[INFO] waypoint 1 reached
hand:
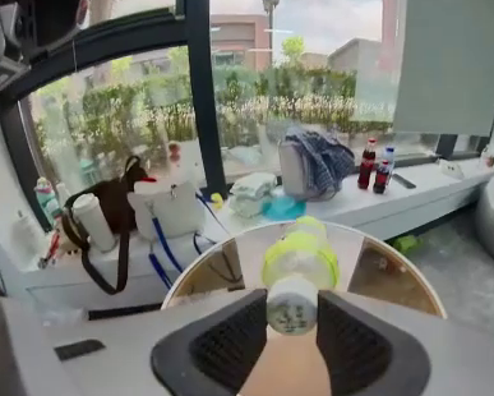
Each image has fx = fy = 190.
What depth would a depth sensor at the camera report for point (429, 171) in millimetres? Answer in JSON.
{"answer_mm": 903}
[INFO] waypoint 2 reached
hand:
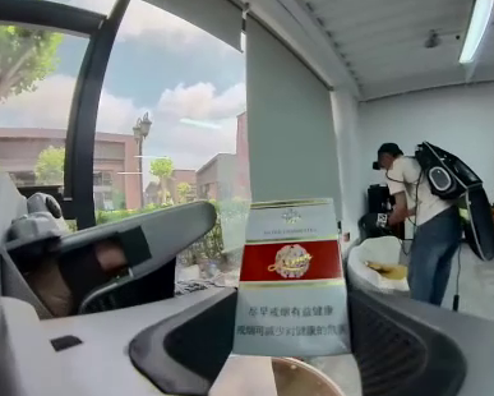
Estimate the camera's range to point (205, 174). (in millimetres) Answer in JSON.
{"answer_mm": 1063}
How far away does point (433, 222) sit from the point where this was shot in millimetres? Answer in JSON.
{"answer_mm": 786}
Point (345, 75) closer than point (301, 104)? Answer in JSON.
{"answer": false}
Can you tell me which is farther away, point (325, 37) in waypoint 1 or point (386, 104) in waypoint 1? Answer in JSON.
{"answer": "point (386, 104) in waypoint 1"}
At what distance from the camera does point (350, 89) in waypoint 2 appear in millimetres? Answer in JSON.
{"answer_mm": 2529}
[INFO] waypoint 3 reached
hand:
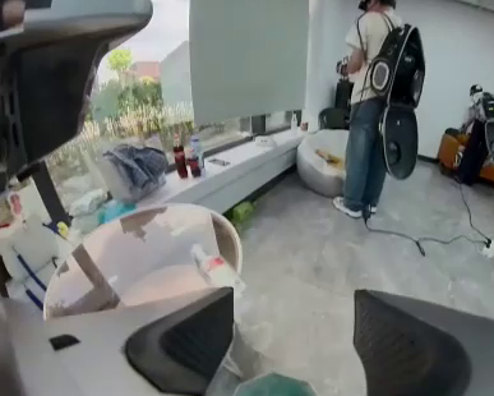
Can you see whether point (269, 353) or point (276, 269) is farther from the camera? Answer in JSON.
{"answer": "point (276, 269)"}
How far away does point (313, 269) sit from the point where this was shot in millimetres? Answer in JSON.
{"answer_mm": 939}
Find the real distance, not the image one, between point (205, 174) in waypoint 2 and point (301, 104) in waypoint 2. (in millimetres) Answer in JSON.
{"answer_mm": 1333}
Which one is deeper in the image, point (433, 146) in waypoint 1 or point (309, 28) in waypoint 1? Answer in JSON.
{"answer": "point (433, 146) in waypoint 1"}
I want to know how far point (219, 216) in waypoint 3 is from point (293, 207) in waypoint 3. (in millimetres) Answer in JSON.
{"answer_mm": 932}
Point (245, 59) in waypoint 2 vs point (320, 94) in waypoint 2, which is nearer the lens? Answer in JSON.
{"answer": "point (245, 59) in waypoint 2"}
